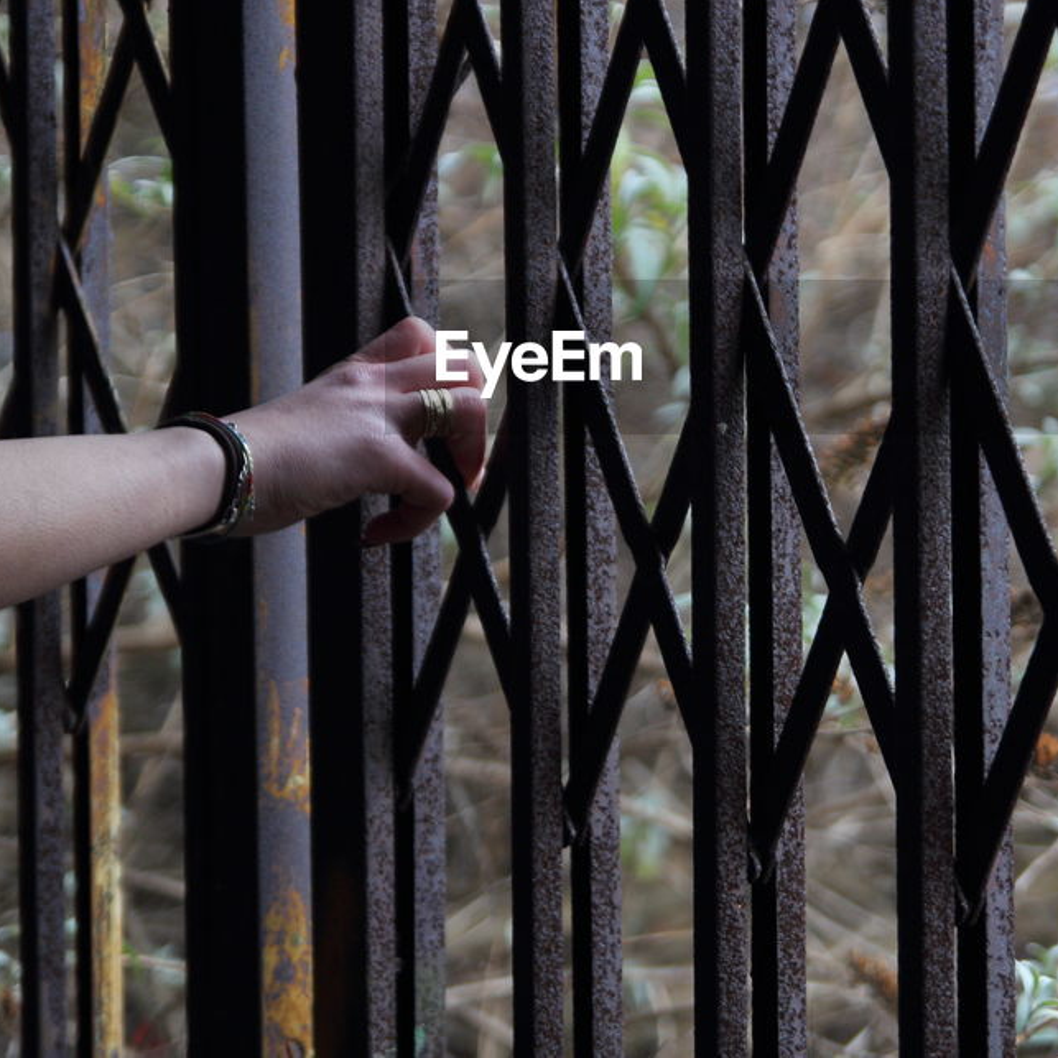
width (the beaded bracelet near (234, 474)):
5.8 centimeters
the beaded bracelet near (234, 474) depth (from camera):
119.4 centimeters
